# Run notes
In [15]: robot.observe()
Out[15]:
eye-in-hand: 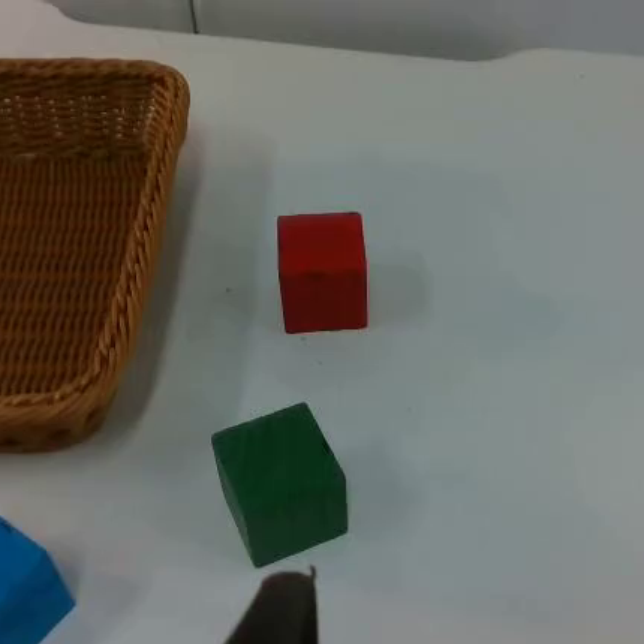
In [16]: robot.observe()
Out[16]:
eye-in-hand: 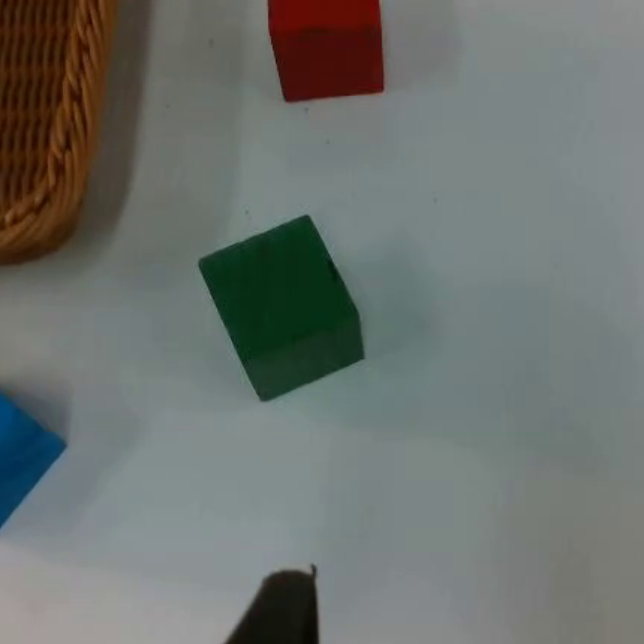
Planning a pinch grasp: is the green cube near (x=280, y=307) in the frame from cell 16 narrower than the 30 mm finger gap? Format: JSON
{"result": false}

